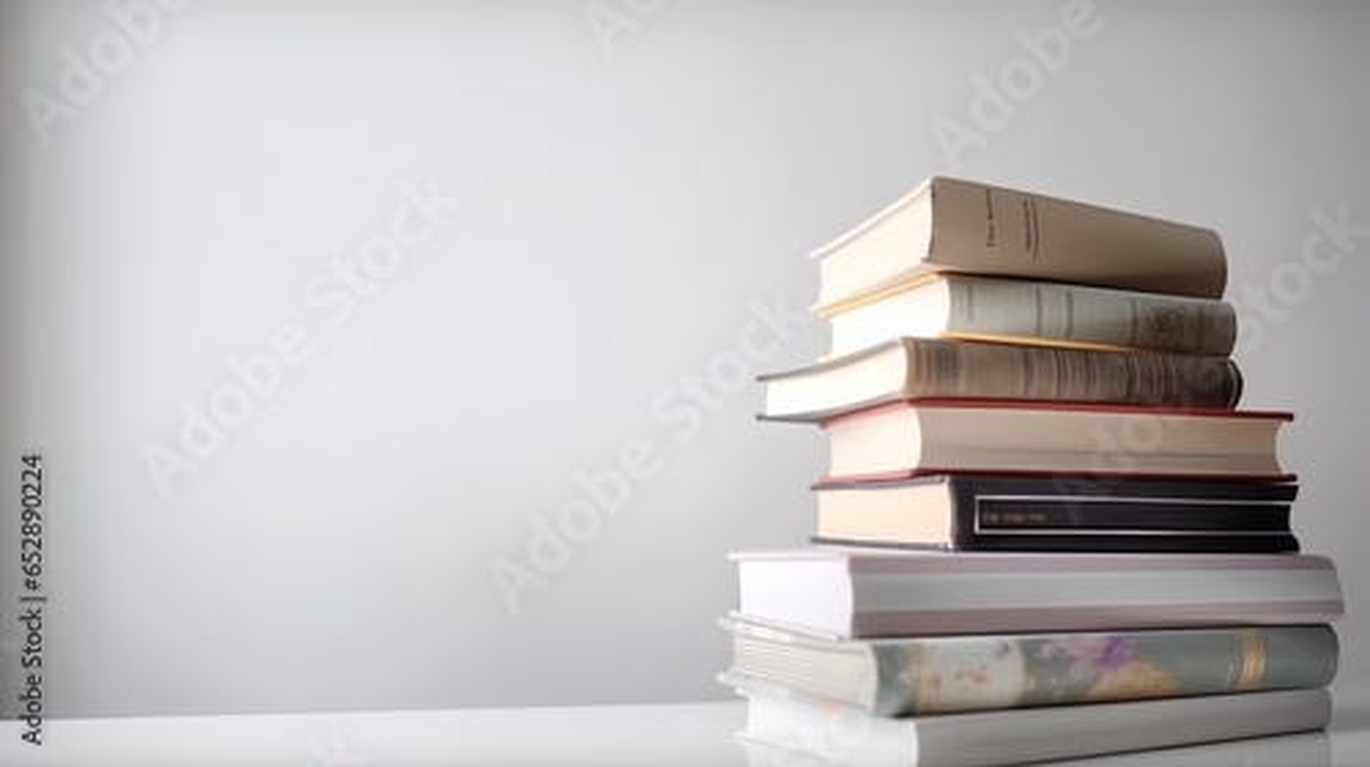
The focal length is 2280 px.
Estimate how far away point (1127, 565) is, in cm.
104.5
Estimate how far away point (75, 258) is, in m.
1.393
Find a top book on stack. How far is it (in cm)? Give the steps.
Position in the image: (1015, 247)
Edges: (823, 247), (1223, 253)
Span in pixels = sqrt((1223 - 823)^2 + (253 - 247)^2) = 400 px
True span: about 18.9 cm
Distance from the camera = focal length * true span / span in pixels = 2280 * 18.9 / 400 = 107.7 cm
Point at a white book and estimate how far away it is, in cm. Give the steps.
Position in the image: (1028, 590)
Edges: (743, 590), (1341, 590)
Span in pixels = 1341 - 743 = 598 px
True span: about 26.8 cm
Distance from the camera = focal length * true span / span in pixels = 2280 * 26.8 / 598 = 102.2 cm
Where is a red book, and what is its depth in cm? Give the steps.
Position in the image: (1053, 439)
Edges: (828, 439), (1272, 439)
Span in pixels = 1272 - 828 = 444 px
True span: about 20.8 cm
Distance from the camera = focal length * true span / span in pixels = 2280 * 20.8 / 444 = 106.8 cm
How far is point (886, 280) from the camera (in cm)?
109.1
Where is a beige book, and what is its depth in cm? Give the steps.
Position in the image: (995, 376)
Edges: (760, 382), (1237, 371)
Span in pixels = sqrt((1237 - 760)^2 + (382 - 371)^2) = 477 px
True span: about 22.4 cm
Distance from the camera = focal length * true span / span in pixels = 2280 * 22.4 / 477 = 107.1 cm
